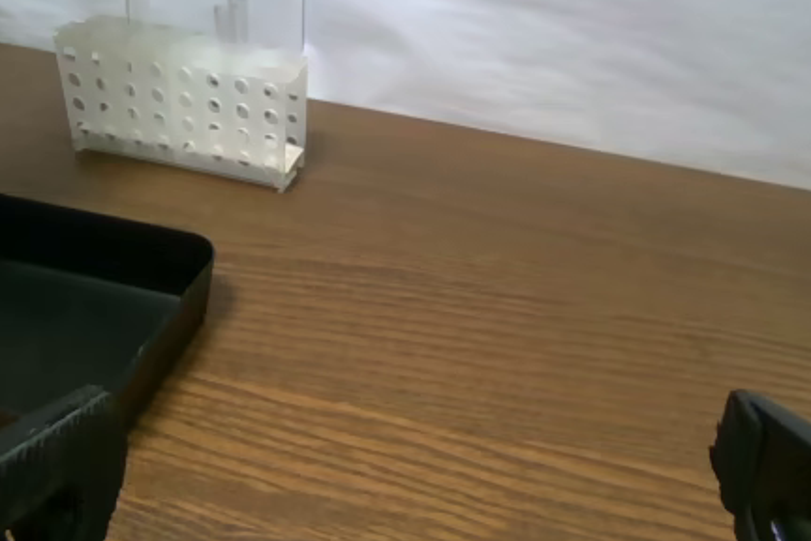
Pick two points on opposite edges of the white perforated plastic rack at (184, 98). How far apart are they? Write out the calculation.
Actual span ~ 18.7 cm
Edge pixels: (59, 53), (304, 103)
Span in the image = sqrt((304 - 59)**2 + (103 - 53)**2) = 250 px
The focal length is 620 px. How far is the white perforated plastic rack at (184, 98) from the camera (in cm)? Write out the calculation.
Distance from the camera = focal length * actual span / span in the image = 620 * 18.7 / 250 = 46.4 cm
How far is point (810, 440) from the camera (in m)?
0.080
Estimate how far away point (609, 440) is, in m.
0.322
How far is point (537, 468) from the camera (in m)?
0.301
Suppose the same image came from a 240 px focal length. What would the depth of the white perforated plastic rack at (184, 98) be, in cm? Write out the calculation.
Distance from the camera = focal length * actual span / span in the image = 240 * 18.7 / 250 = 18.0 cm
